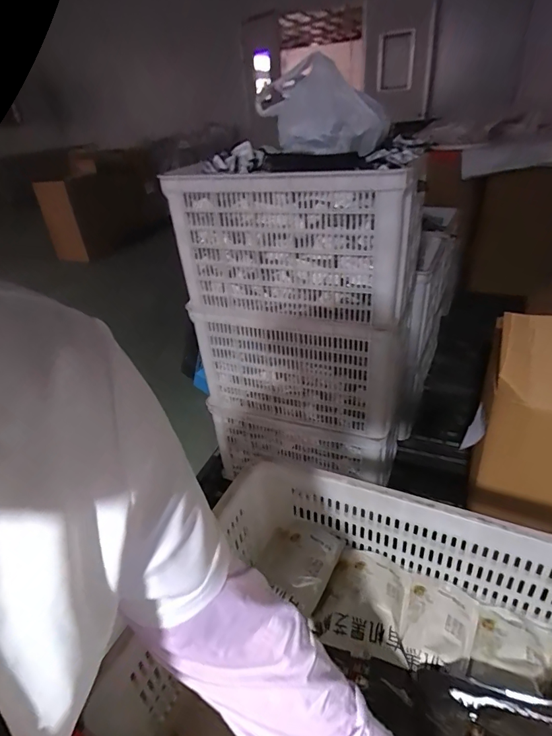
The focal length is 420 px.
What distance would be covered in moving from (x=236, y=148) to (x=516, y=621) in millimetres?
1120

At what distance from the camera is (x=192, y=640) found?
0.943 ft

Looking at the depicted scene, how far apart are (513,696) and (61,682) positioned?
0.528 metres

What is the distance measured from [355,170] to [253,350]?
1.807ft

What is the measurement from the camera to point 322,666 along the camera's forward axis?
0.357 m

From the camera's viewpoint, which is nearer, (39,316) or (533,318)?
(39,316)

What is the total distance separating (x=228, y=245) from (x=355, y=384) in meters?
0.485

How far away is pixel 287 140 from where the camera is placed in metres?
0.952

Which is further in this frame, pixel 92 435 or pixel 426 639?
pixel 426 639

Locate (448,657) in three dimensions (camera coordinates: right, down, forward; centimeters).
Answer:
(22.8, 38.2, 55.1)

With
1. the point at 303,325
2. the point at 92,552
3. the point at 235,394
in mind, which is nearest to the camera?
the point at 92,552

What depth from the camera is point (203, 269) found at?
1108mm

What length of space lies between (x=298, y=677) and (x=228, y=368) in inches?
38.68

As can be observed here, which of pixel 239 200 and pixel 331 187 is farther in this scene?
pixel 239 200

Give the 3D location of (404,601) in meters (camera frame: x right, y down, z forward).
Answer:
(0.195, 0.354, 0.632)

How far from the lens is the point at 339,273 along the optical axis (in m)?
0.969

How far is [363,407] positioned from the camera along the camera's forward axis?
114.6cm

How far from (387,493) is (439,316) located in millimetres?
1662

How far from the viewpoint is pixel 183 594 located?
0.862 feet

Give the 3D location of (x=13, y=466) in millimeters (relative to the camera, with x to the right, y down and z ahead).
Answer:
(-108, 41, 171)

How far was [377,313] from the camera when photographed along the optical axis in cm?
97.7

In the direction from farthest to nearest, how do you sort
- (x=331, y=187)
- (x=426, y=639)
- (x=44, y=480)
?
(x=331, y=187)
(x=426, y=639)
(x=44, y=480)

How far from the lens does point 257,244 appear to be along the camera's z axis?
1006mm
